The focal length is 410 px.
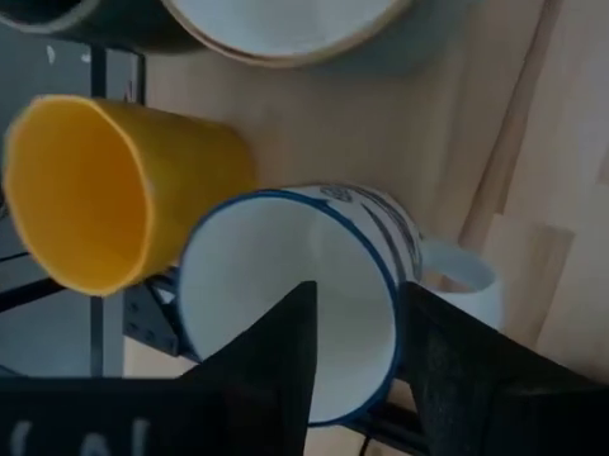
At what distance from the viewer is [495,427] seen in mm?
58

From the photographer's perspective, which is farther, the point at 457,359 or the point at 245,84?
the point at 245,84

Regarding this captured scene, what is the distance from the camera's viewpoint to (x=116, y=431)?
0.036 meters

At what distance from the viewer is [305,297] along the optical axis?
0.093 meters

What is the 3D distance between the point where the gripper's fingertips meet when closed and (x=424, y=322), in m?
0.026

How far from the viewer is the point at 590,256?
225mm

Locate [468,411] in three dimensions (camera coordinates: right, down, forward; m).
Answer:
(0.027, 0.030, 0.066)

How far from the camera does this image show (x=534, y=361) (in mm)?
62

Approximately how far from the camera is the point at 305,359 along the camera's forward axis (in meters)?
0.081

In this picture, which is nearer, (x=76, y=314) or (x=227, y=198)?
(x=227, y=198)

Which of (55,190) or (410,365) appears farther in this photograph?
(55,190)

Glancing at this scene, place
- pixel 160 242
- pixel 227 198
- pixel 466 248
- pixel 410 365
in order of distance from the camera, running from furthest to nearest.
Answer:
pixel 466 248, pixel 227 198, pixel 160 242, pixel 410 365

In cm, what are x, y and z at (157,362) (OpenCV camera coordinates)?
(-13.6, 12.6, 38.7)

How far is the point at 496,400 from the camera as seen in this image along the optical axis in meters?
0.057

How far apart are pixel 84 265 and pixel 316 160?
137 mm

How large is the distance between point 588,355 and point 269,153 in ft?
0.758

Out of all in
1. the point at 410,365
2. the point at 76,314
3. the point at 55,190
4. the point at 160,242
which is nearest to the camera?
the point at 410,365

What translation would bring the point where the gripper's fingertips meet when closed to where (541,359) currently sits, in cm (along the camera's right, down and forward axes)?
(2.1, 0.1, -4.6)

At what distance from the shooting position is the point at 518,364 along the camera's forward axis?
62mm

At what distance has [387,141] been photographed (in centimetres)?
24.8

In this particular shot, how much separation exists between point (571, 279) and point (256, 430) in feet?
0.807

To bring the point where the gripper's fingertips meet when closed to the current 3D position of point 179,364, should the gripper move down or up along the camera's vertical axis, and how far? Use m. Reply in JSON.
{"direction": "down", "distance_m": 0.102}

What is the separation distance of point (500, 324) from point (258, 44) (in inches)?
8.99

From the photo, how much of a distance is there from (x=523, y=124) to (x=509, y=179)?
0.103 feet

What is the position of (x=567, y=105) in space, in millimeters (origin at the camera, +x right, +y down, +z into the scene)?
(143, -66, 214)

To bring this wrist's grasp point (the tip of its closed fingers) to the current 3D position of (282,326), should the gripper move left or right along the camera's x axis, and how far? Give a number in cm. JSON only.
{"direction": "left", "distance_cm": 2.0}

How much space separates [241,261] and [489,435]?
0.103 metres
